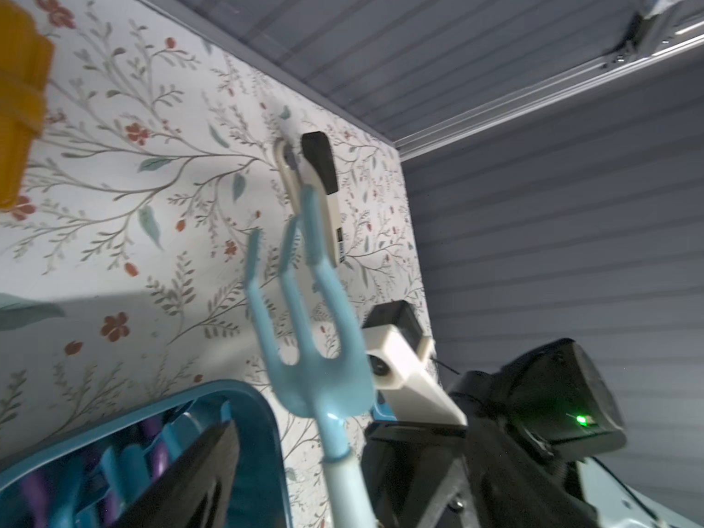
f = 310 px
1. How far off is pixel 506,303 from whoever took this picture?
A. 675 mm
B. 1203 mm
A
2. Roughly how much farther back than pixel 171,153 is pixel 362,89?
A. 142 mm
B. 886 mm
C. 481 mm
D. 261 mm
D
3. Check: pixel 380,67 nearer than 640 mm to camera?
A. No
B. Yes
B
4. How far off is pixel 138,461 from pixel 506,303?
A. 144 mm
B. 681 mm
C. 313 mm
B
5. How far off is pixel 138,461 from whoever took this picture?
A. 158 mm
B. 232 mm
A
6. Estimate the camera's range to pixel 643,283.
A. 558 mm
B. 146 mm
C. 285 mm
A
7. Tell me if pixel 52,228 is nearer to the camera than 380 mm.
A. No
B. Yes
B
8. dist pixel 171,153 to pixel 380,67?
A. 1563 mm
B. 345 mm
C. 734 mm
D. 162 mm
B
